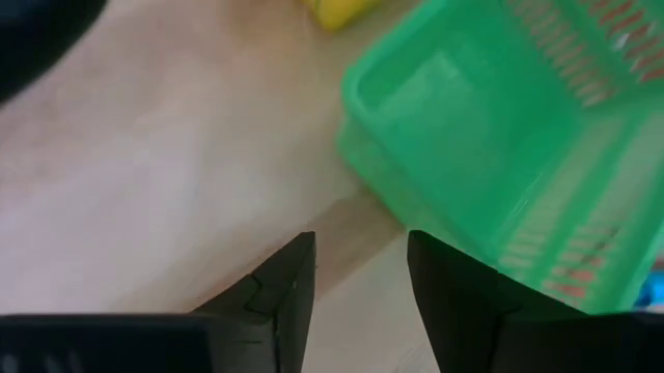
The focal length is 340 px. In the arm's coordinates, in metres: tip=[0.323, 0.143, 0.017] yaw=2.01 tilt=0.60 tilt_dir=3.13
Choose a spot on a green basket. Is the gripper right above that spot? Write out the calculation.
Green basket: pixel (498, 155)
Going straight down, the gripper lands at: (338, 249)
Gap right in the picture ~ 0.082 m
Gap up in the picture ~ 0.045 m
Picture right, in the arm's axes = (cos(yaw), sin(yaw)) = (cos(2.01), sin(2.01)) = (-0.425, 0.905)
Picture up, in the arm's axes = (-sin(yaw), cos(yaw)) = (-0.905, -0.425)
Move = gap right * picture right + gap up * picture up = 0.082 * (-0.425, 0.905) + 0.045 * (-0.905, -0.425) = (-0.076, 0.055) m
New position = tip + move = (0.323, 0.143) + (-0.076, 0.055) = (0.247, 0.198) m
Distance to move = sqrt((-0.076)**2 + 0.055**2) = 0.094 m
Lined up (within 0.02 m)? 0.094 >= 0.02, so no
